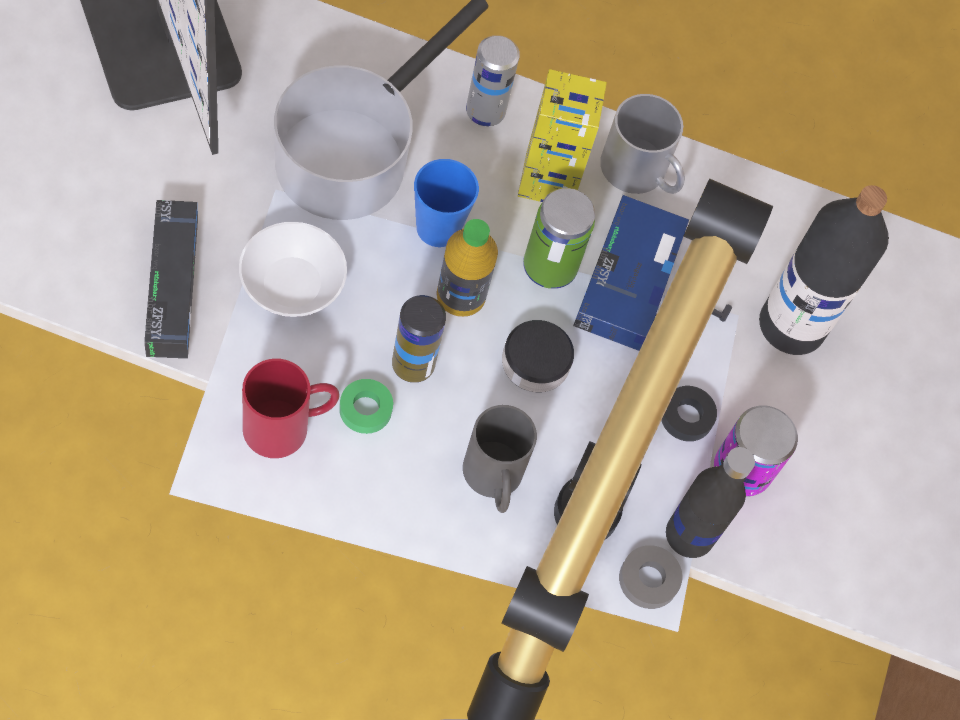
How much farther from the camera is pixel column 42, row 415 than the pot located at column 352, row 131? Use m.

0.45 metres

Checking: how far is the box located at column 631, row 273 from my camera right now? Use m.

2.11 metres

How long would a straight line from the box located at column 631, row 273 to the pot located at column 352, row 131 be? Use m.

0.41 metres

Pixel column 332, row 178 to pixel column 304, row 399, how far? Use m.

0.34 metres

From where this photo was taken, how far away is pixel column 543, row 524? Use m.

1.99 metres

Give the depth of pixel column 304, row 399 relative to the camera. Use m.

1.96 metres

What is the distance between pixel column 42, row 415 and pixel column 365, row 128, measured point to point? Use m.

0.79 metres

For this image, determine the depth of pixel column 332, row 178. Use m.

2.16 metres

